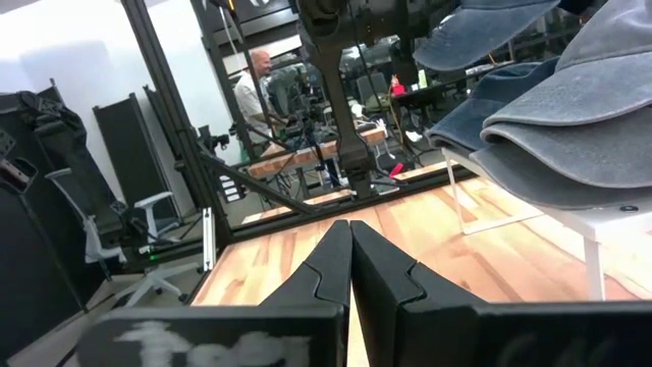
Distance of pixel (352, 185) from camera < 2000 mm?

Yes

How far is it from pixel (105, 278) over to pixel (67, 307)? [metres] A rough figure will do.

0.44 m

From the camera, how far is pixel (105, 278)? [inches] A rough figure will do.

118 in

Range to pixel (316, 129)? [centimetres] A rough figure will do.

203 cm

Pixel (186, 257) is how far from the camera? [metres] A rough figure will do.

0.84 m

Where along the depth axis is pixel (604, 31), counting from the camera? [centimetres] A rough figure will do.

23 cm

